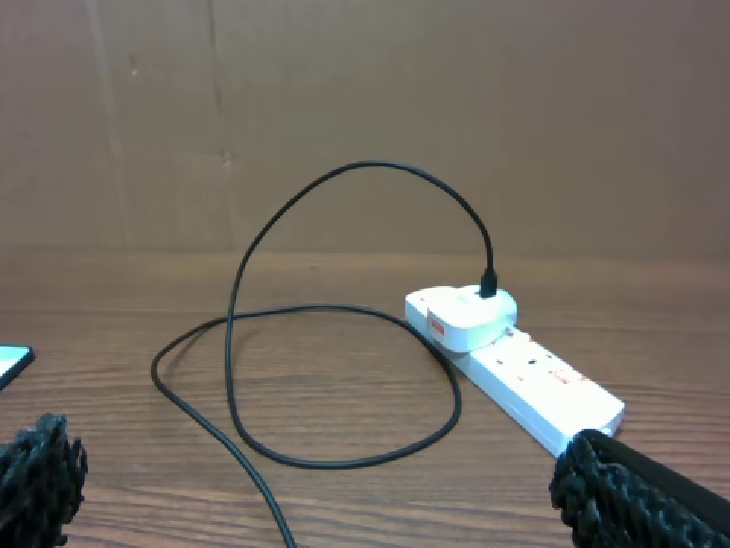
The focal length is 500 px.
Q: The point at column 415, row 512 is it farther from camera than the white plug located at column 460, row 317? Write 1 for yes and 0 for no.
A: 0
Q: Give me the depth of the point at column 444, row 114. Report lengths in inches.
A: Maybe 22.5 in.
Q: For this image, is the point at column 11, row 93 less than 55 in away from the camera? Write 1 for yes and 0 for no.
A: 1
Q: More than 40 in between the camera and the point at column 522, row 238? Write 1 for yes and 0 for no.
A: 0
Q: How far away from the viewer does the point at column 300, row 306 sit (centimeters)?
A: The point at column 300, row 306 sits about 50.8 cm away.
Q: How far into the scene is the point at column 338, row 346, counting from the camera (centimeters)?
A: About 44.9 cm from the camera.
